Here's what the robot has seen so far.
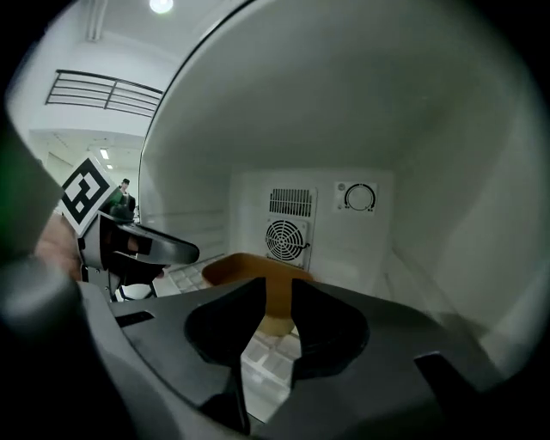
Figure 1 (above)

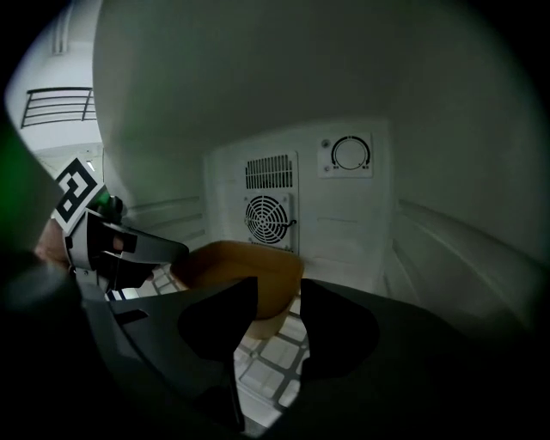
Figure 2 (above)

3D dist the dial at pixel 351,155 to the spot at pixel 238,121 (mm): 152
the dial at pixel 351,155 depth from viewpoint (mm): 134
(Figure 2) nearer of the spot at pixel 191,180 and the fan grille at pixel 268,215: fan grille at pixel 268,215
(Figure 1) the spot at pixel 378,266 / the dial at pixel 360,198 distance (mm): 107
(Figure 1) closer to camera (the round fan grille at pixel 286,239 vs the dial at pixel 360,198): dial
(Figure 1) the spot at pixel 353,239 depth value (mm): 186
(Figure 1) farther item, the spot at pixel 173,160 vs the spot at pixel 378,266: spot at pixel 173,160
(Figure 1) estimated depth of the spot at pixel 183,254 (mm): 133
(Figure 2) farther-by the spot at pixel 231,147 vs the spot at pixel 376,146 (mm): 105
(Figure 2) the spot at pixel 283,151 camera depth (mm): 176
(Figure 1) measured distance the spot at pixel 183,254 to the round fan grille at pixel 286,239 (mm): 167
